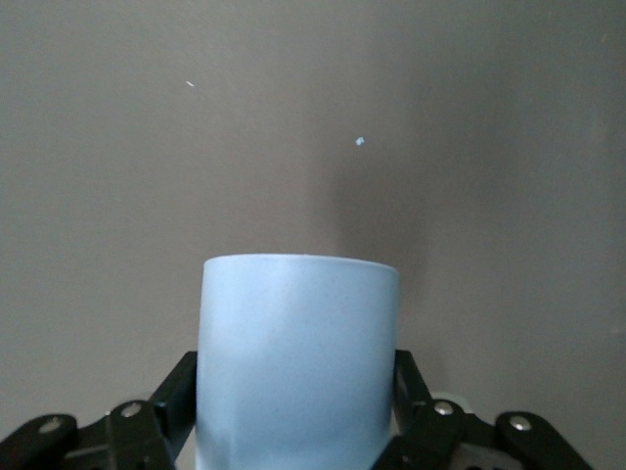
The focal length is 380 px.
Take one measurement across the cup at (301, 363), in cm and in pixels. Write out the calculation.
Physical span: about 6.6 cm
Edges: (197, 360), (393, 366)
Span in the image = sqrt((393 - 197)^2 + (366 - 360)^2) = 196 px
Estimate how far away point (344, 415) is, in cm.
11.1
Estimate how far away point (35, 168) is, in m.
0.315
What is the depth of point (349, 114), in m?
0.312
